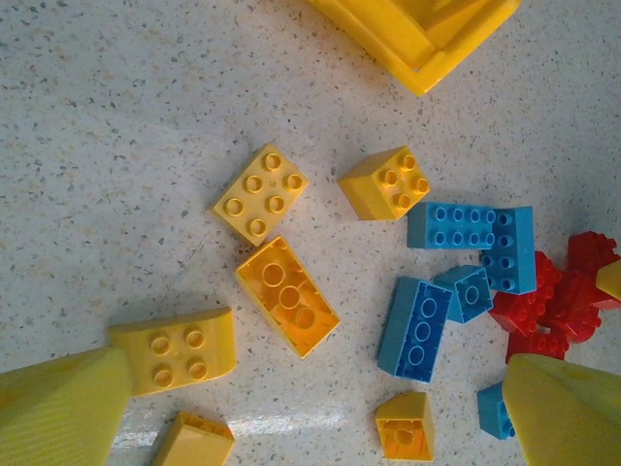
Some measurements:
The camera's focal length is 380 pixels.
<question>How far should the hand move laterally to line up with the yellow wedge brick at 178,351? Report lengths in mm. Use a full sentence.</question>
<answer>Relative to the jaws, the side-to-side position of the yellow wedge brick at 178,351 is 67 millimetres to the left.</answer>
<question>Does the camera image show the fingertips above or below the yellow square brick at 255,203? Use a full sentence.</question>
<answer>The fingertips appear below the yellow square brick at 255,203 in the camera image.</answer>
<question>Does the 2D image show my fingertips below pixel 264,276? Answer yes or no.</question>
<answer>Yes.</answer>
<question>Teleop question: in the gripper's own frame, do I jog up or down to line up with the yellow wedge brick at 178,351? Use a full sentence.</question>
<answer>In the gripper's own frame, pointing straight at the yellow wedge brick at 178,351 requires the gripper to move down.</answer>
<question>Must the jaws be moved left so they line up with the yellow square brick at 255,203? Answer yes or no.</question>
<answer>Yes</answer>
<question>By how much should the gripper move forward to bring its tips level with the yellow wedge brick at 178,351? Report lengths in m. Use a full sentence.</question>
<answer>Moving straight along its axis, the tool tip reaches the level of the yellow wedge brick at 178,351 after 0.069 metres.</answer>
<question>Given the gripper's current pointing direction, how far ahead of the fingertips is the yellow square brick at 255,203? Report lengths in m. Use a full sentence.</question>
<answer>The forward distance from the fingertips along the gripper's pointing direction to the yellow square brick at 255,203 is 0.117 metres.</answer>
